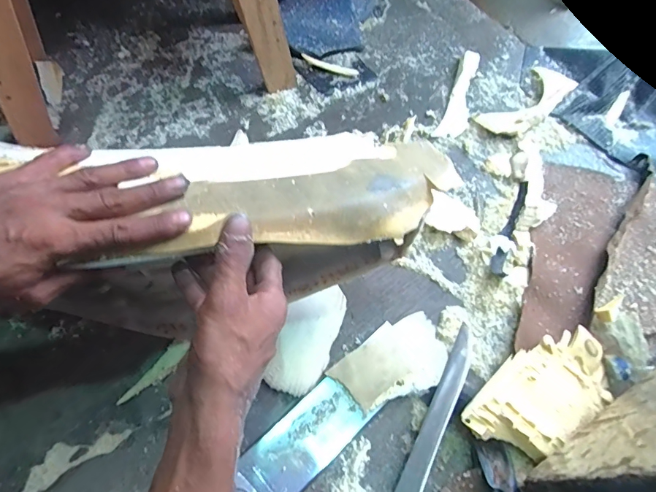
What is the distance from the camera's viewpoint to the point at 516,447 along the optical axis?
1.619 ft

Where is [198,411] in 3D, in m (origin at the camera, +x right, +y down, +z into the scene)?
(-0.080, 0.102, 0.259)

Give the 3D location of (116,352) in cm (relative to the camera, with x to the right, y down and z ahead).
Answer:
(-26.8, 13.5, 53.2)

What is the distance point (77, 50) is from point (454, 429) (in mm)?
894

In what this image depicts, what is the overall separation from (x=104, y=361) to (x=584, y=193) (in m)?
0.75

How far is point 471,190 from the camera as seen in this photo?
679mm

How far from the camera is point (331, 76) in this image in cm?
78.2

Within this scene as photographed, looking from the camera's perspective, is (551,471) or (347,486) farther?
(347,486)

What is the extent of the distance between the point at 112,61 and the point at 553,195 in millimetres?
805

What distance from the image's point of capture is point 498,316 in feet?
1.92

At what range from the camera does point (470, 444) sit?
0.51 meters

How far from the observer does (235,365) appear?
266 millimetres

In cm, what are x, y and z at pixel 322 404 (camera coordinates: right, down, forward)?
(-0.7, 19.6, 52.1)

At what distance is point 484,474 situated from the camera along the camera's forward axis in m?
0.47

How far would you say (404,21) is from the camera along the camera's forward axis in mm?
861

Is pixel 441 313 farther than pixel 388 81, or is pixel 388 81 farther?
pixel 388 81

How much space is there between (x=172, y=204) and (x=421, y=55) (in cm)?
67.7

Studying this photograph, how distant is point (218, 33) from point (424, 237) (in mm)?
568

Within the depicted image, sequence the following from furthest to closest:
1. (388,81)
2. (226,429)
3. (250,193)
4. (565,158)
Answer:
(388,81) > (565,158) > (250,193) > (226,429)

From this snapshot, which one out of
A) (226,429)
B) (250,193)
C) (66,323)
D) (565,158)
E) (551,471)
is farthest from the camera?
(565,158)

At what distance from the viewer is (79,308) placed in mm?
553

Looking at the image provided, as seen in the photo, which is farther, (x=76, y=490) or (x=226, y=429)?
(x=76, y=490)

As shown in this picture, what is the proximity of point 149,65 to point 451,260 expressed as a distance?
0.64 metres
